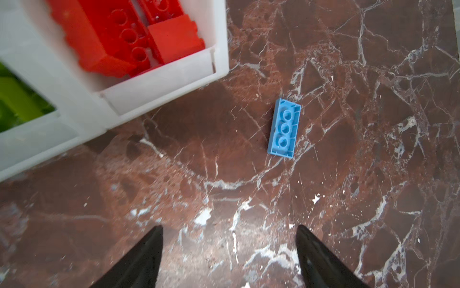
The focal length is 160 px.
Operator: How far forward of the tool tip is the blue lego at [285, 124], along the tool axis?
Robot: 0.130 m
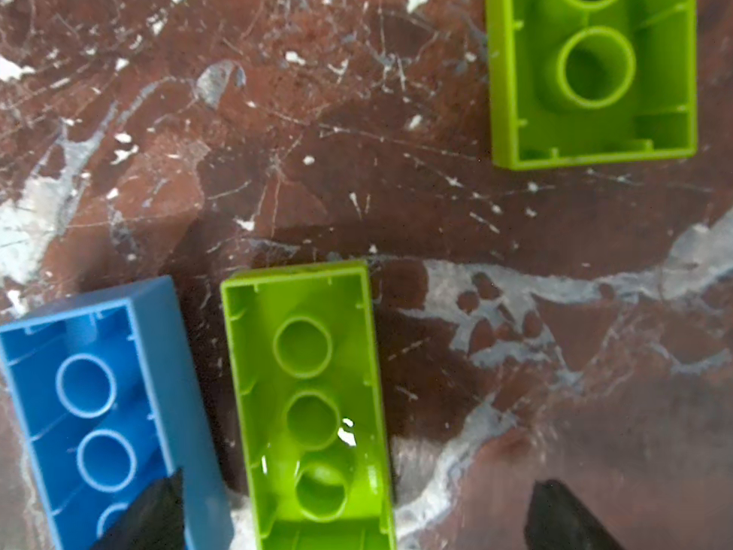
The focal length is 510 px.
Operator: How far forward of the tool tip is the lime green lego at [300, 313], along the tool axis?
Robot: 0.029 m
